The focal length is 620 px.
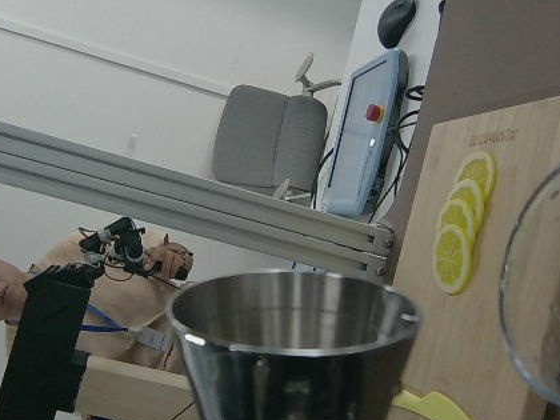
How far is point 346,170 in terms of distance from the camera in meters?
1.170

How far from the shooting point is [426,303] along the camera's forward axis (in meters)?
0.578

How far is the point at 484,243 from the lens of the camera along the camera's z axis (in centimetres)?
51.3

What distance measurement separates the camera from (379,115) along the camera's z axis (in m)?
1.062

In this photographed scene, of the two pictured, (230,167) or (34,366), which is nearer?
(34,366)

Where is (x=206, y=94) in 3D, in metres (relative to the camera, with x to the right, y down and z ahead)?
(-0.316, -0.496, 2.625)

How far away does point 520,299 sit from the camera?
16.7 centimetres

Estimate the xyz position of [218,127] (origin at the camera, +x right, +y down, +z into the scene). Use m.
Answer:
(-0.266, -0.355, 2.637)

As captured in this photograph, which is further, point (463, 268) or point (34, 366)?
point (34, 366)

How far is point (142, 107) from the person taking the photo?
255.9 centimetres

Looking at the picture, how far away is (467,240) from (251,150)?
2.017 metres

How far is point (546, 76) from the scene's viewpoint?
1.711ft

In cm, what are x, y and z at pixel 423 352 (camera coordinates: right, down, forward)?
(12.5, 12.5, 55.8)

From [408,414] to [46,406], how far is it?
908 mm

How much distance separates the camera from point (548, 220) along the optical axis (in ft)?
0.551

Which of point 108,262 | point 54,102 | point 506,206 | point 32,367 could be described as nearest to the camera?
point 506,206

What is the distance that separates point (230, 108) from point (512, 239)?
7.901ft

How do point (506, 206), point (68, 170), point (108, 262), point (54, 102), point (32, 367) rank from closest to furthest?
1. point (506, 206)
2. point (68, 170)
3. point (32, 367)
4. point (108, 262)
5. point (54, 102)

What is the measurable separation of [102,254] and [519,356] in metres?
1.229

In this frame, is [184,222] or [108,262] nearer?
[184,222]

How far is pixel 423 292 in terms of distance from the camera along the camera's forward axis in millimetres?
586

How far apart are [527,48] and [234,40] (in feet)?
7.286

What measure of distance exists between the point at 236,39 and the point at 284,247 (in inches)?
84.03
